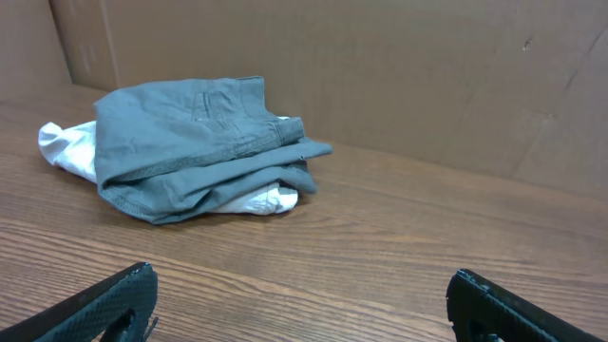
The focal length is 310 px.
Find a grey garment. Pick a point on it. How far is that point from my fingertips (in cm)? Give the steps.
Where the fingertips would meet: pixel (302, 281), depth ~ 9.5 cm
Grey garment: pixel (195, 146), depth ~ 36.4 cm
Ahead = object depth - fingertip depth = 36.4 - 9.5 = 26.9 cm
Right of the fingertips ~ -12.9 cm
Down from the fingertips ~ -6.4 cm
Total distance = sqrt(ahead**2 + right**2 + down**2) = sqrt(26.9**2 + (-12.9)**2 + (-6.4)**2) = 30.5 cm
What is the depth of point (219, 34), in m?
0.542
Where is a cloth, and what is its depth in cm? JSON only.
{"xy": [66, 145], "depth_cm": 36.1}
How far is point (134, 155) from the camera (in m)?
0.334
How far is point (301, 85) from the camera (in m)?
0.570
